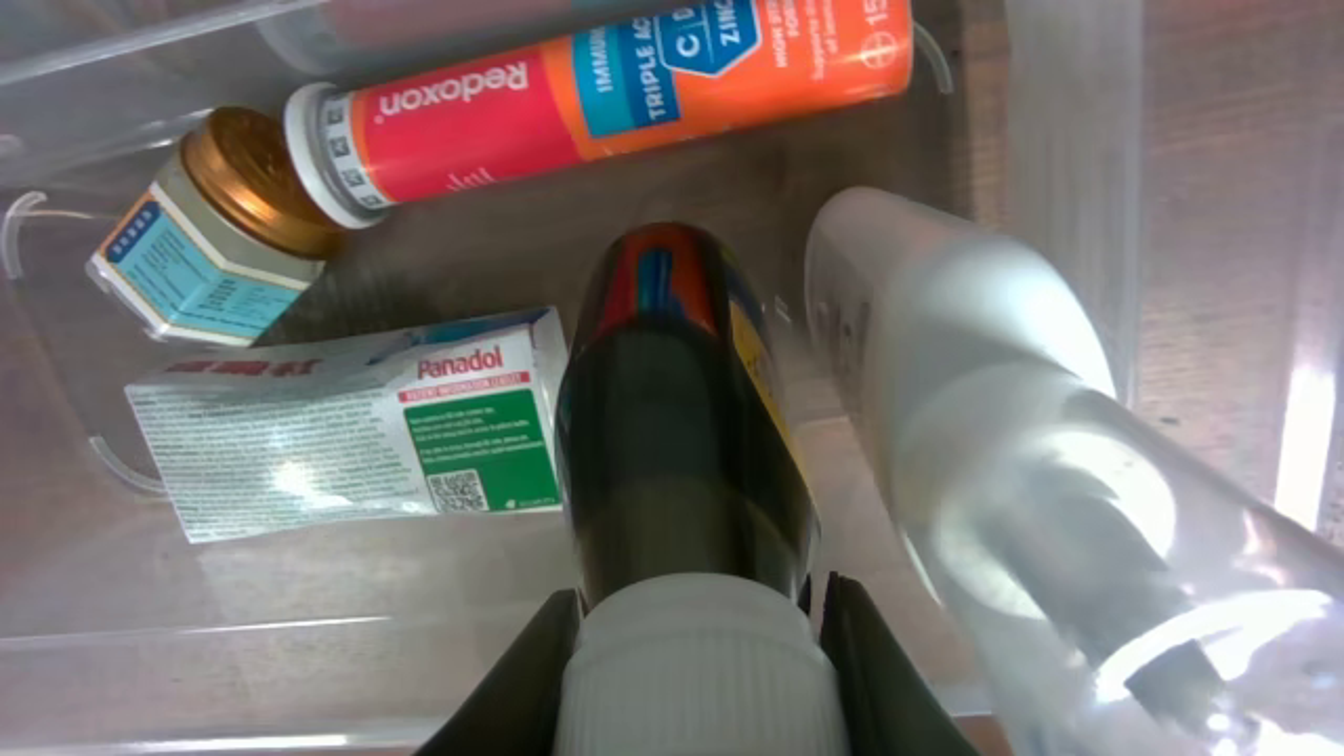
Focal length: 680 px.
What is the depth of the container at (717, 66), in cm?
14.8
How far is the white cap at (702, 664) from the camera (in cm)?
7.0
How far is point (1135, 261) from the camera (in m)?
0.175
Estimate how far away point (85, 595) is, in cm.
25.8
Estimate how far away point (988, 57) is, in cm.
16.4
